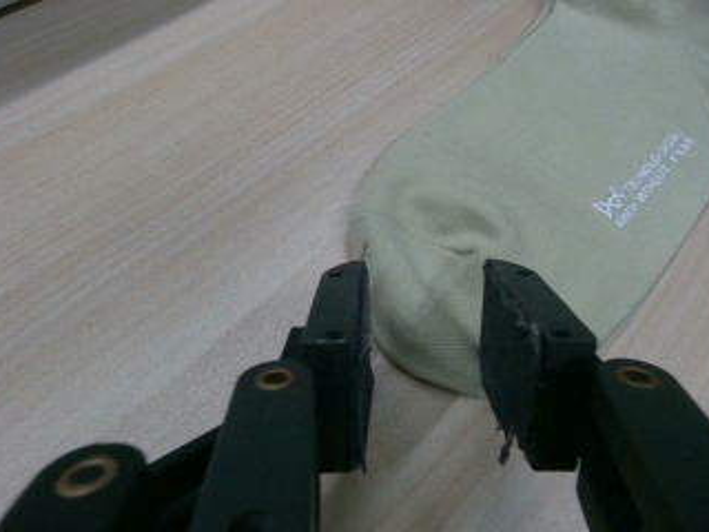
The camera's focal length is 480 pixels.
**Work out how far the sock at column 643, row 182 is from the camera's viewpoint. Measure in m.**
0.143 meters.

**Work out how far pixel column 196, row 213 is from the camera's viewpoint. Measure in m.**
0.129 meters.

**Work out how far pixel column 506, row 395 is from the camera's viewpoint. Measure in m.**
0.080 meters.

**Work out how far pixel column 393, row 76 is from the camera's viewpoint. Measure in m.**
0.157 meters.

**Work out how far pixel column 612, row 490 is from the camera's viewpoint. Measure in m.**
0.060 meters.

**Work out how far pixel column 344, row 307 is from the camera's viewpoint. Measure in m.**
0.080 meters.

